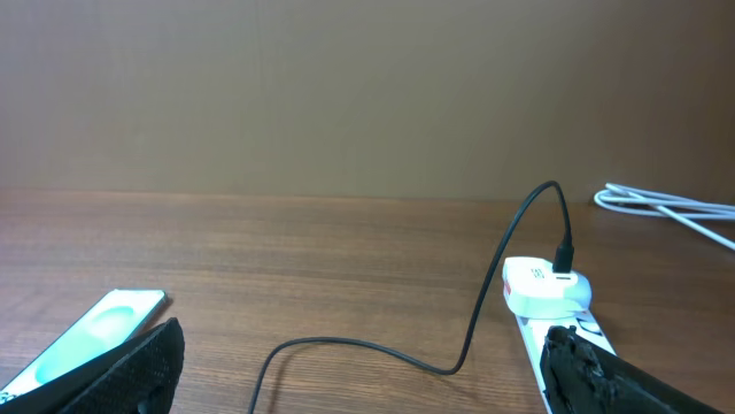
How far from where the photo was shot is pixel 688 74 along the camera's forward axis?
523mm

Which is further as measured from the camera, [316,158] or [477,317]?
[316,158]

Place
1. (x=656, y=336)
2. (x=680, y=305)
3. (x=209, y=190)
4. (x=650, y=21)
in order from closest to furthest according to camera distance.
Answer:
(x=656, y=336)
(x=680, y=305)
(x=650, y=21)
(x=209, y=190)

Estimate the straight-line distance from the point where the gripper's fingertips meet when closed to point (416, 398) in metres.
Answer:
0.231

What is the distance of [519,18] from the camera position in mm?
514

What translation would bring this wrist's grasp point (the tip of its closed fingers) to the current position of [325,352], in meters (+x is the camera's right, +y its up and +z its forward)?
(-0.034, -0.097, 0.240)

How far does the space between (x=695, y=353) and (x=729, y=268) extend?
190mm

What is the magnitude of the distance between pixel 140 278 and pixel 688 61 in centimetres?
77.8

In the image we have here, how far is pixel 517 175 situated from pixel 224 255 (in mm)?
465

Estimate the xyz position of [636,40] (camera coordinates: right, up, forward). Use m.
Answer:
(0.378, 0.229, 0.511)

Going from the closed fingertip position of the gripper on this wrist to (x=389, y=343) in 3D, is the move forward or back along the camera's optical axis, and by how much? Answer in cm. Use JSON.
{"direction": "forward", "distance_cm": 24.7}

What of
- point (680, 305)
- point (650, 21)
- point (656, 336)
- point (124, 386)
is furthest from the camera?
point (650, 21)

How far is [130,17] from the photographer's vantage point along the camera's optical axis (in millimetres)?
564

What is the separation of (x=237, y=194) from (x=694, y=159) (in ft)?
2.451

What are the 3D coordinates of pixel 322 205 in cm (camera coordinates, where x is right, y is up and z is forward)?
(-6.9, 0.1, 62.1)

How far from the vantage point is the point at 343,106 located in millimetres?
589

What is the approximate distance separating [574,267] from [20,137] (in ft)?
3.046

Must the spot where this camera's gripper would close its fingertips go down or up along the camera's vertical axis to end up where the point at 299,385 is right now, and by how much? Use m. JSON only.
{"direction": "down", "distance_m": 0.111}

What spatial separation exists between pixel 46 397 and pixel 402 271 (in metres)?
0.401

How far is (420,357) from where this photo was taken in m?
0.327

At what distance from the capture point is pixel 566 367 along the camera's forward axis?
84 mm

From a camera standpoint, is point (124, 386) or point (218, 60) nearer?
point (124, 386)

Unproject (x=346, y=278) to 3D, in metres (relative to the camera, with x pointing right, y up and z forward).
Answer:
(-0.020, -0.085, 0.434)

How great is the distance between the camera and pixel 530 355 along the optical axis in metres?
0.324

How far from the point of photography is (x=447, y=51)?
541mm

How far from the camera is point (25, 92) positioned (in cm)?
63.3

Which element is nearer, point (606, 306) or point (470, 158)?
point (606, 306)
